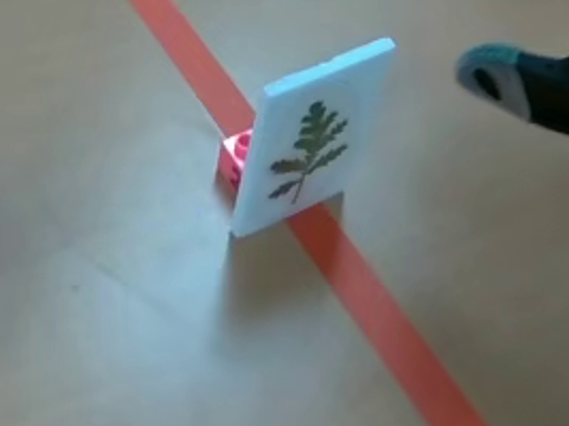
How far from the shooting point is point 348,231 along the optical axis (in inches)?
14.15

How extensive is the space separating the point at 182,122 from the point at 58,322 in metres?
0.11

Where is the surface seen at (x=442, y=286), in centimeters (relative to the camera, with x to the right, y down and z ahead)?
(6.4, 3.0, 35.3)

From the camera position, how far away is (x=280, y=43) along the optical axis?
0.41 meters

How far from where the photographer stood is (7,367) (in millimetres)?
309

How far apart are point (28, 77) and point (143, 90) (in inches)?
2.10

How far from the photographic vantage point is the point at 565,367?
342mm

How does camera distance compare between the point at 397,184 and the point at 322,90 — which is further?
the point at 397,184

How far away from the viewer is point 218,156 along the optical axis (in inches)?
14.52

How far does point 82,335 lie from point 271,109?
115 mm

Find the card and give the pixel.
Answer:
(314, 143)

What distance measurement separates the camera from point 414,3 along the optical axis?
1.429 ft

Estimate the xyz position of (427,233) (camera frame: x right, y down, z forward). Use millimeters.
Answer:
(61, 8, 365)

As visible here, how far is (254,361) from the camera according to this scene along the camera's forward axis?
325 millimetres

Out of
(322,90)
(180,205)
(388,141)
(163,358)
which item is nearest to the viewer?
(322,90)

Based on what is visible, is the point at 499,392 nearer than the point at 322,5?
Yes

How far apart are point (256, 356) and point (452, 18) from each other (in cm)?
21.3

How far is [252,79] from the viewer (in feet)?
1.29
